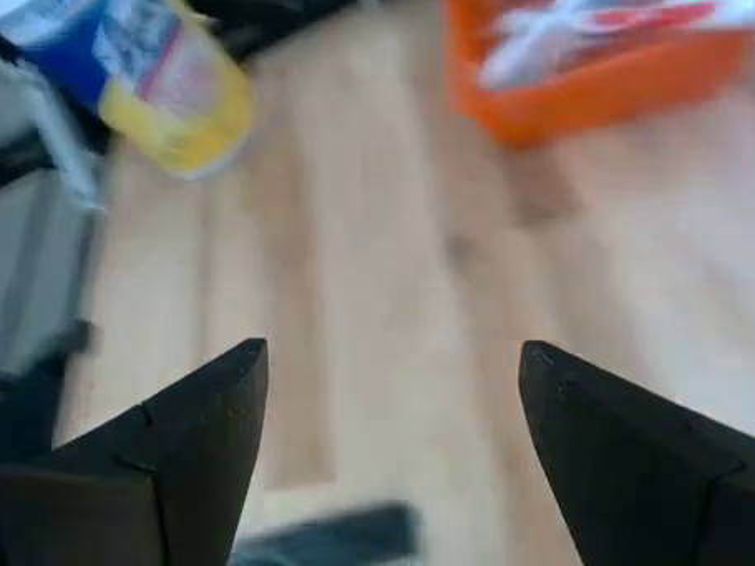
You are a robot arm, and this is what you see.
* **lateral correction for the orange tray at (666, 73):** right: 6.0 inches
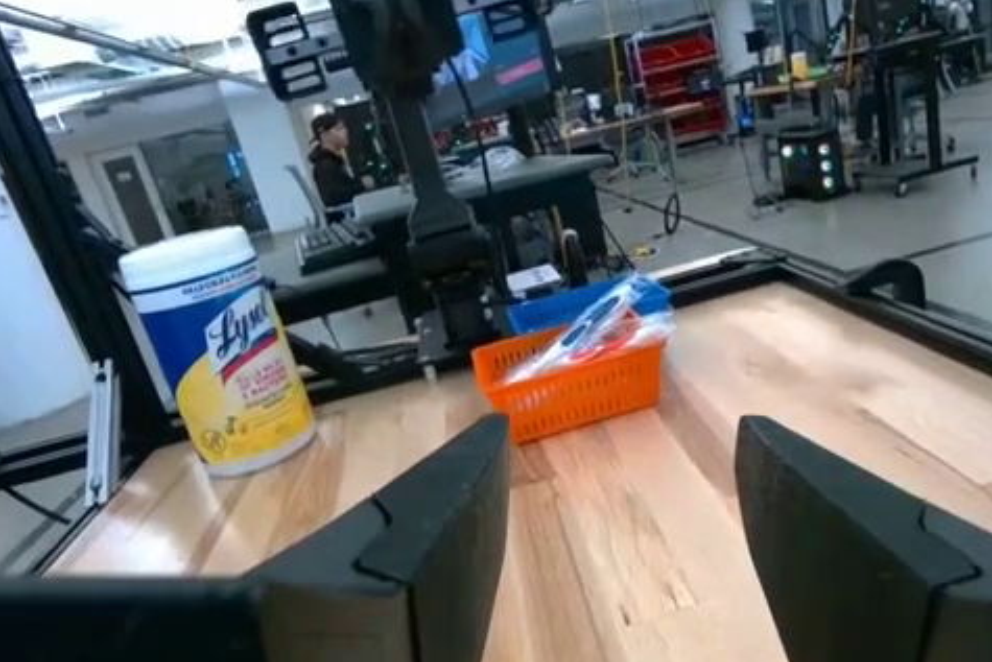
* **lateral correction for the orange tray at (562, 399):** left: 0.4 inches
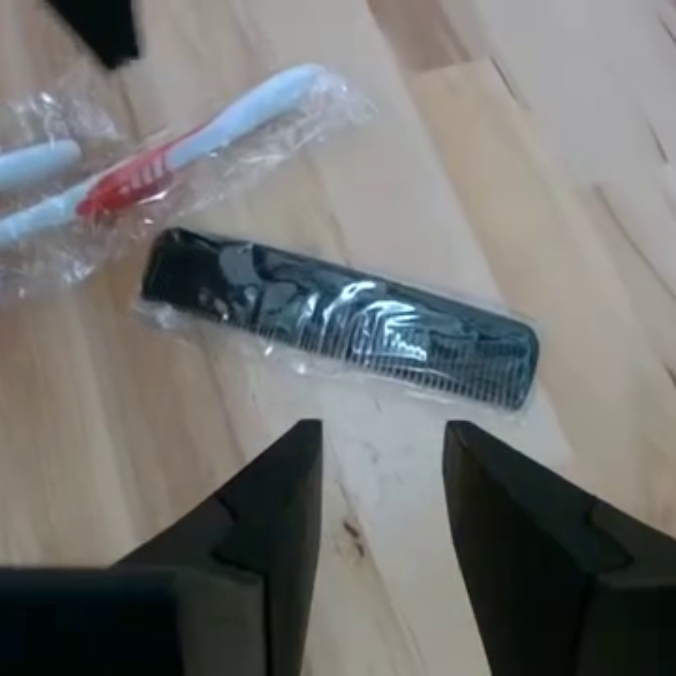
* **lateral correction for the dark comb at (320, 308):** left: 0.5 inches
